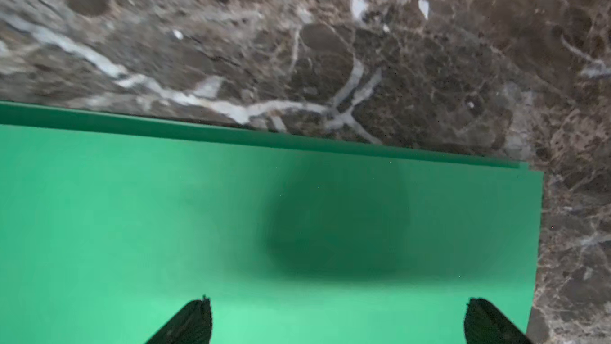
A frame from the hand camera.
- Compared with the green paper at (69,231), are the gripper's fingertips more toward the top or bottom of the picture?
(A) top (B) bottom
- B
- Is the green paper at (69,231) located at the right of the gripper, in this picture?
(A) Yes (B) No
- B
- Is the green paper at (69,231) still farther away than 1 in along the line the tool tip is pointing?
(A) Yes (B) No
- A
